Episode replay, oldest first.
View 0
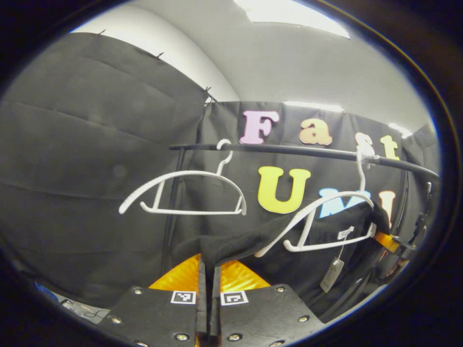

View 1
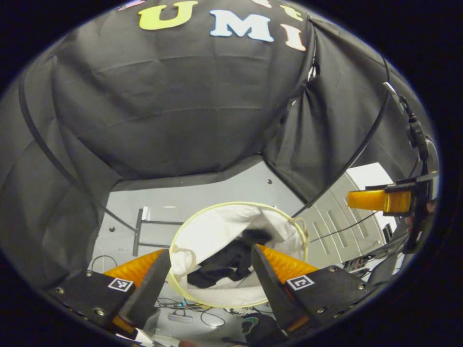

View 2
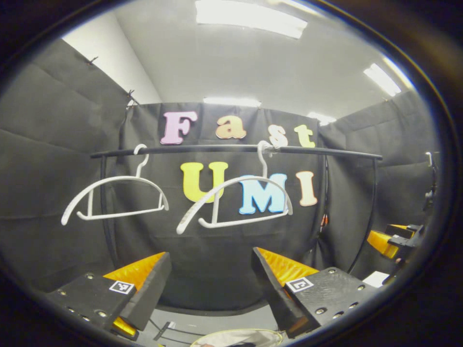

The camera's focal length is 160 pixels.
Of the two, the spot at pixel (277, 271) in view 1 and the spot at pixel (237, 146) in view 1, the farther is the spot at pixel (237, 146) in view 1.
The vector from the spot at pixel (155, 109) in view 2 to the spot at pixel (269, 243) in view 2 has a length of 118.2cm.
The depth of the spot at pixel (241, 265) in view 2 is 79.7cm.
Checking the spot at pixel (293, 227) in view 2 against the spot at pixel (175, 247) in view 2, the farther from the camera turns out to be the spot at pixel (293, 227) in view 2.
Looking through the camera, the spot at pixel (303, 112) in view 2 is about 242.3cm away.
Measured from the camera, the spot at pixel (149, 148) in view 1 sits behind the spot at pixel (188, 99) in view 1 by 13.7cm.
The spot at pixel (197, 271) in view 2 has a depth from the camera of 73.5cm.
